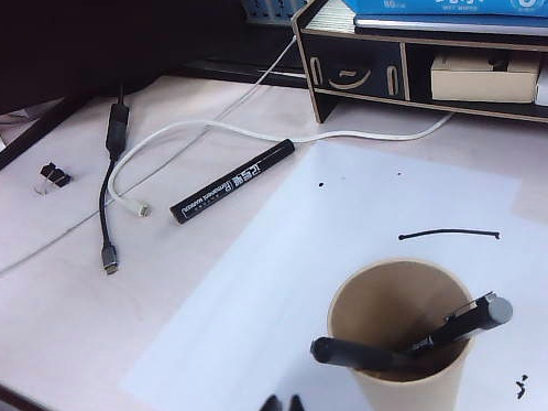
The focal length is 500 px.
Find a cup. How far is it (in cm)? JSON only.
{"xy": [397, 300], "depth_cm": 29.7}
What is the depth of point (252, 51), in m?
0.695
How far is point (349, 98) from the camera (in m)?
0.576
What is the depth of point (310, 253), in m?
0.421
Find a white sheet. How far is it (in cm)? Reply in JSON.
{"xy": [231, 349], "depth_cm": 36.9}
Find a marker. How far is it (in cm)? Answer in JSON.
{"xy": [236, 179], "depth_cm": 49.0}
